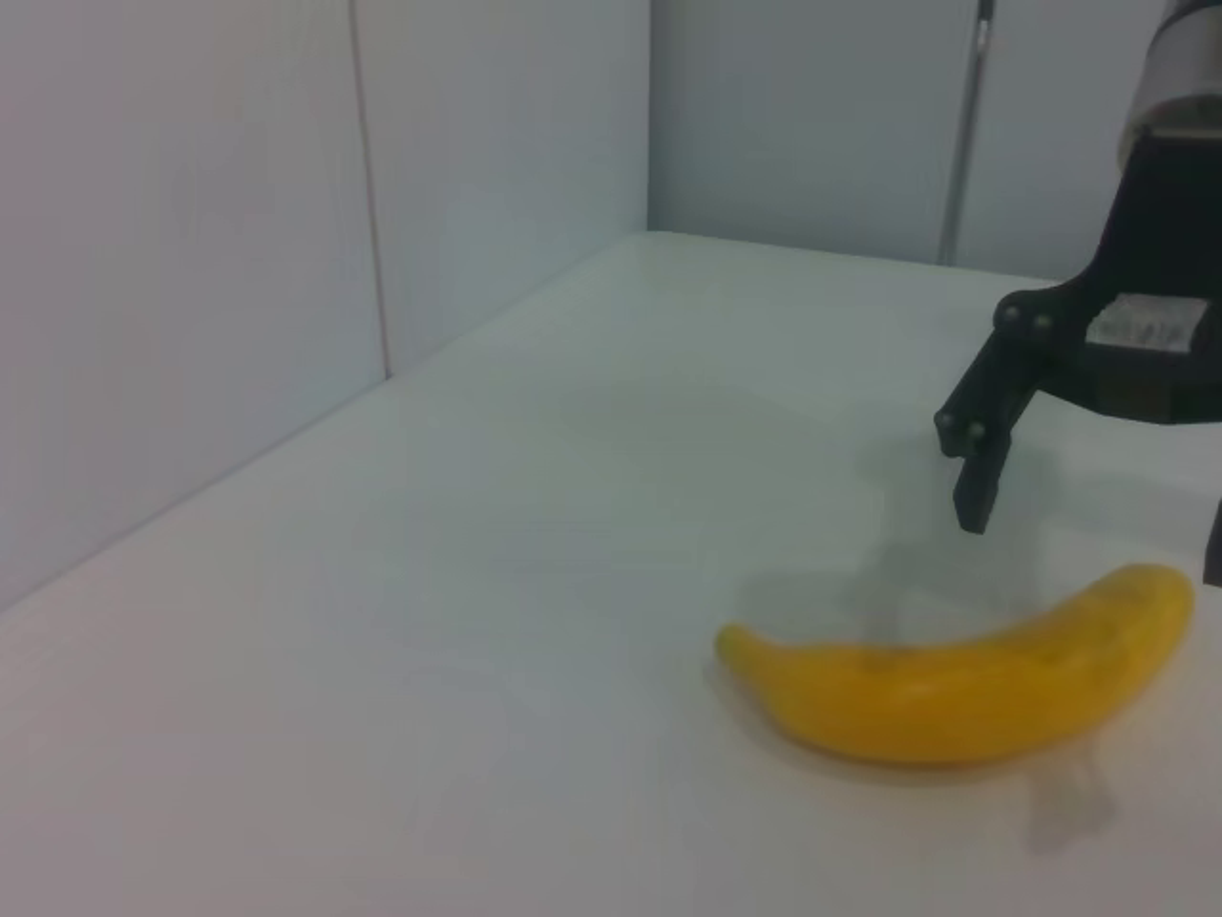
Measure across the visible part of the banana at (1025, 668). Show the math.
Actual size ≈ 14.7 cm
Endpoints: (764, 707), (1175, 646)
Size in pixels = √((1175 − 764)² + (707 − 646)²) = 416 px
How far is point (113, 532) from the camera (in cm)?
49.8
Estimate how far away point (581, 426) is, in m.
0.61
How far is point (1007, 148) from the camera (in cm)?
81.5
